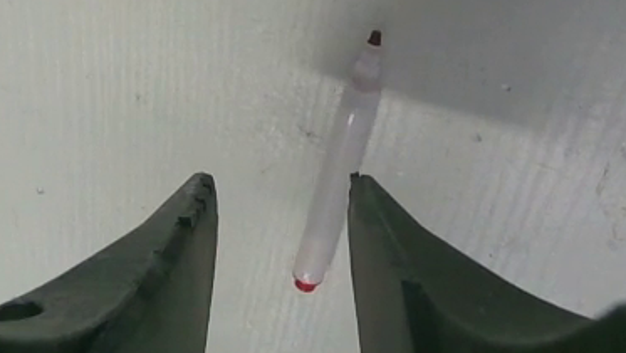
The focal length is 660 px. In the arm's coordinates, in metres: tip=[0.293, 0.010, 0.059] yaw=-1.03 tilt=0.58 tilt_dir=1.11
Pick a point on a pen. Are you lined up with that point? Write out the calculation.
Pen: pixel (359, 101)
Where the gripper would land: (332, 119)
Error right in the picture ≈ 0.008 m
Error up in the picture ≈ 0.007 m
Picture right, in the arm's axes = (cos(yaw), sin(yaw)) = (cos(-1.03), sin(-1.03)) = (0.515, -0.857)
Picture up, in the arm's axes = (-sin(yaw), cos(yaw)) = (0.857, 0.515)
Move = error right × picture right + error up × picture up = 0.008 × (0.515, -0.857) + 0.007 × (0.857, 0.515) = (0.010, -0.003) m
New position = tip + move = (0.293, 0.010) + (0.010, -0.003) = (0.303, 0.007) m
Distance to move = √(0.010² + (-0.003)²) = 0.010 m
Lined up (within 0.02 m)? 0.010 < 0.02, so yes
